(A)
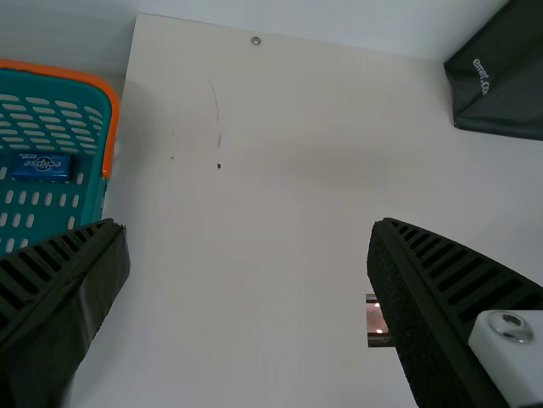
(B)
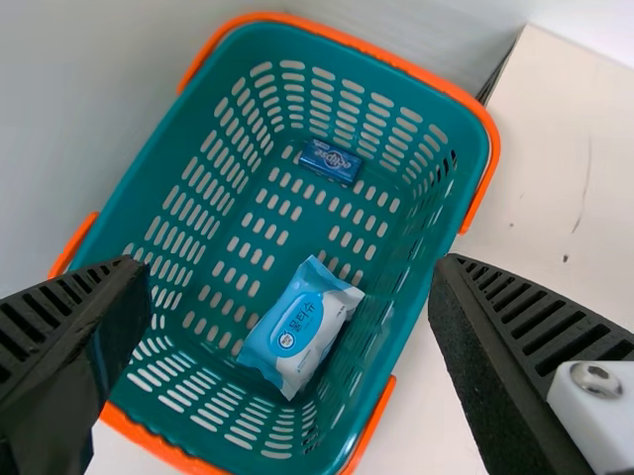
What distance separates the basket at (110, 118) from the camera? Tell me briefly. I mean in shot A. 34.3 cm from the camera.
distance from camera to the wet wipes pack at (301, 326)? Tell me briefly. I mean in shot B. Its depth is about 43.3 cm.
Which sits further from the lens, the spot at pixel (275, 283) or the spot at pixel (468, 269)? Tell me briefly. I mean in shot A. I'd go with the spot at pixel (275, 283).
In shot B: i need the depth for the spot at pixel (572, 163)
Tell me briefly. Its depth is about 38.1 cm.
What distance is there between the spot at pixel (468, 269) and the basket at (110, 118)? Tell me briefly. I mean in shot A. Estimated: 35.4 cm.
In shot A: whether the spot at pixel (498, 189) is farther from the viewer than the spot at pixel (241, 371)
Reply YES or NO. YES
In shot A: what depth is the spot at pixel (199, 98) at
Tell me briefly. About 44.2 cm.
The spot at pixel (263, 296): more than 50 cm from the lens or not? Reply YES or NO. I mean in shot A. NO
